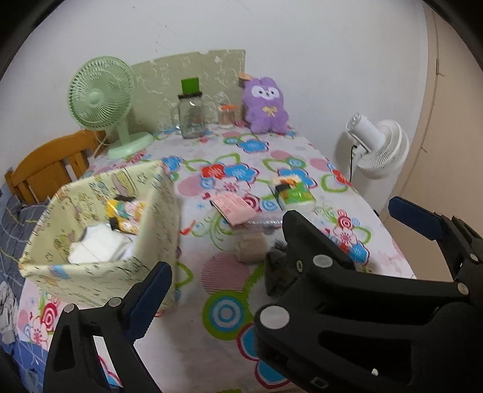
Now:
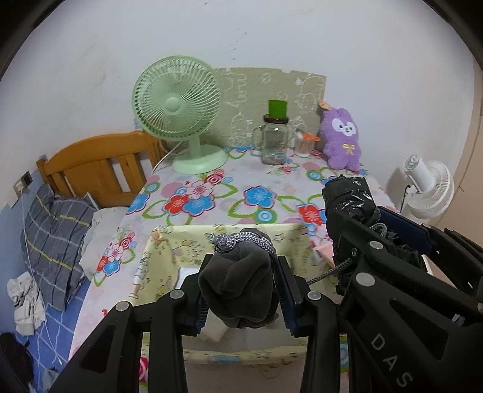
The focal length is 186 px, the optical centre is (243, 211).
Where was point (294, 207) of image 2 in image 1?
[198, 167]
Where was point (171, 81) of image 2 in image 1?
[93, 79]
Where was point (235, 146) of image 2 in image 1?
[164, 130]
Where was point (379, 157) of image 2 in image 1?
[319, 123]
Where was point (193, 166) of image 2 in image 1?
[122, 151]
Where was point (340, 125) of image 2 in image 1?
[260, 91]
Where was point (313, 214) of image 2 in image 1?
[216, 171]
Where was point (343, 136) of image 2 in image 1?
[263, 100]
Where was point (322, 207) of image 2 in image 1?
[229, 164]
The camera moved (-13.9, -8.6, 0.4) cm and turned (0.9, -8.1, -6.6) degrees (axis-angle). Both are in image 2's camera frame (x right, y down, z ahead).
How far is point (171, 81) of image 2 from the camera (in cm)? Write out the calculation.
Same point in image 1: (93, 79)
Lens distortion: too large to triangulate
Estimated depth ≈ 29.2 cm
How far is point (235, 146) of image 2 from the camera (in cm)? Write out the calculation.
Same point in image 1: (164, 130)
Lens distortion: too large to triangulate
Estimated depth ≈ 63.4 cm
